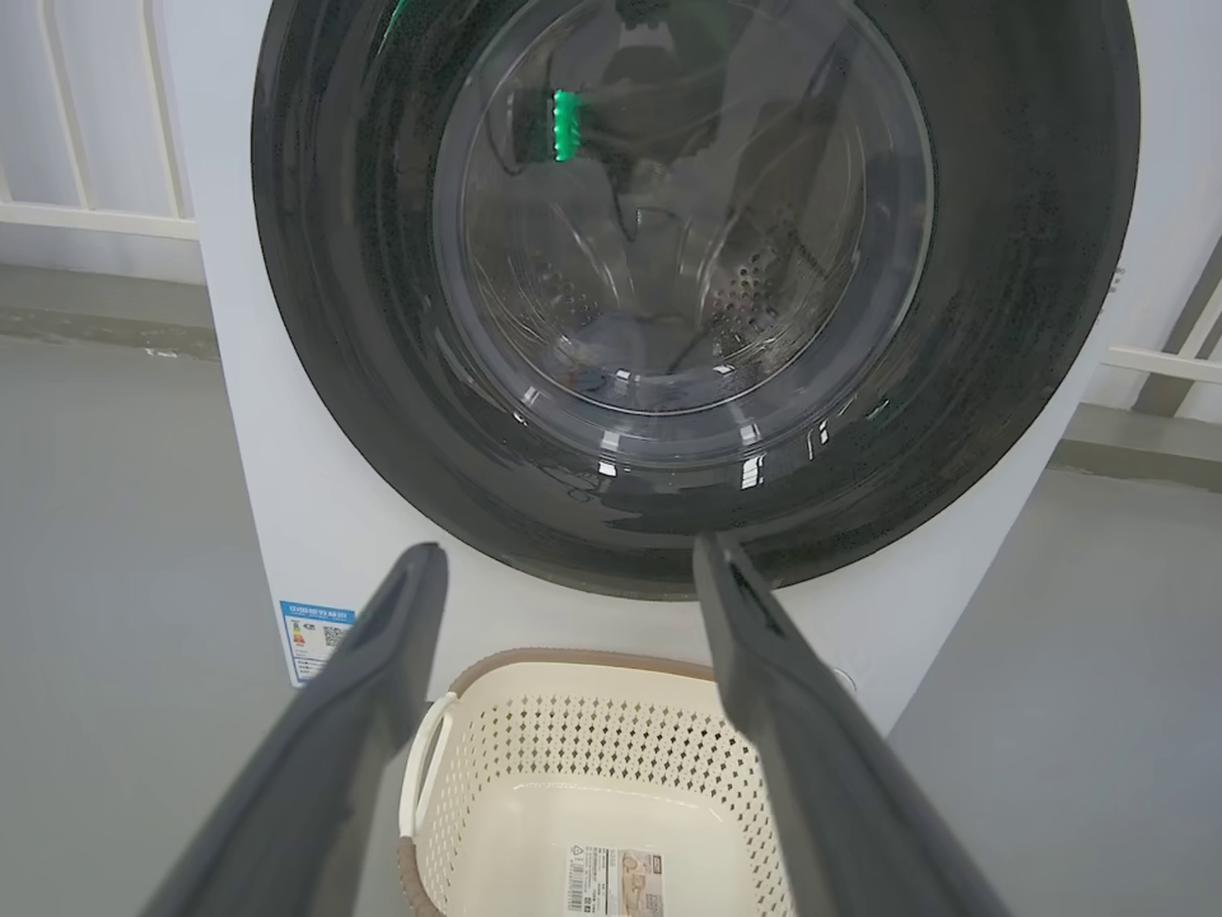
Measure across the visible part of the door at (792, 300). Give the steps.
Real size ~ 46.8 cm
Edge pixels: (276, 300), (1102, 300)
Size in pixels = 1102 - 276 = 826 px
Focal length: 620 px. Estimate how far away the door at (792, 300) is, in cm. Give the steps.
Distance = focal length * real size / size in pixels = 620 * 46.8 / 826 = 35.1 cm
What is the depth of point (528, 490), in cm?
43.6
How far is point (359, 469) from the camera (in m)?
0.460
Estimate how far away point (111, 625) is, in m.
0.640
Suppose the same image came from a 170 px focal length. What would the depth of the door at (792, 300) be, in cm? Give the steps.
Distance = focal length * real size / size in pixels = 170 * 46.8 / 826 = 9.6 cm
